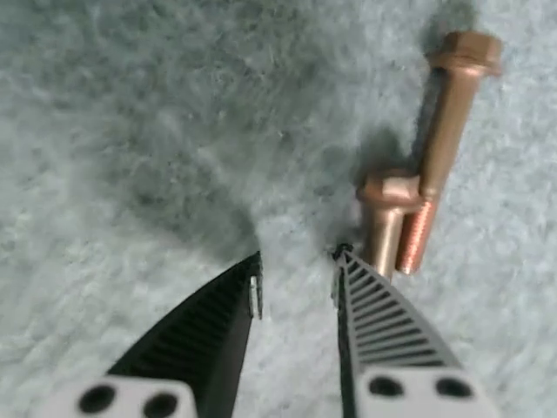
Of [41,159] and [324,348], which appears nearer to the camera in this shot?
[41,159]

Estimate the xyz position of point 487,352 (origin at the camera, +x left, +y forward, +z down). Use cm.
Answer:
(-8.4, 15.8, 5.8)

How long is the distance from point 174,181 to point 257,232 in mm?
29

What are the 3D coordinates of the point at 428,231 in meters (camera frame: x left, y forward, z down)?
(-0.048, 0.126, 0.007)

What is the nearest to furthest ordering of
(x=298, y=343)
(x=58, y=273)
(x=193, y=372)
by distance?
1. (x=193, y=372)
2. (x=58, y=273)
3. (x=298, y=343)

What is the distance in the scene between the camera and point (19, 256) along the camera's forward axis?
0.106 meters

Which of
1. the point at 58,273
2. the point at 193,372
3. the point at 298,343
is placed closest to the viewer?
the point at 193,372

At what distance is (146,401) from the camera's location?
7.1 centimetres

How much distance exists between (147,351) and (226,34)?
8.1 cm

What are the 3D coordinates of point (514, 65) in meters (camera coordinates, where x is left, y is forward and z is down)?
(-0.076, 0.127, -0.046)

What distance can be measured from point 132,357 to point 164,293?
34 millimetres

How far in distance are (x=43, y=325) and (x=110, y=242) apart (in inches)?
1.21

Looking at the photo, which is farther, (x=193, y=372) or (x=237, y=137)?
(x=237, y=137)

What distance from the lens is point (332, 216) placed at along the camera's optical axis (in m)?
0.125

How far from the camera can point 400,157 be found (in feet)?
0.412

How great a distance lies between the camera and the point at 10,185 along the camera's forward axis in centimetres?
10.1

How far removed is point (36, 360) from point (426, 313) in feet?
0.423

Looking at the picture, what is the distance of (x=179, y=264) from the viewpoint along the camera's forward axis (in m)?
0.117

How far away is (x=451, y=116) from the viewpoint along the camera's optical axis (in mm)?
117

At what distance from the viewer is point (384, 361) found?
8.3 centimetres

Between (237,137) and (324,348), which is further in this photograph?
(324,348)

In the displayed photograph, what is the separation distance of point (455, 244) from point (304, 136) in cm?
6.9

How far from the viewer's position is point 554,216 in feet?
0.485
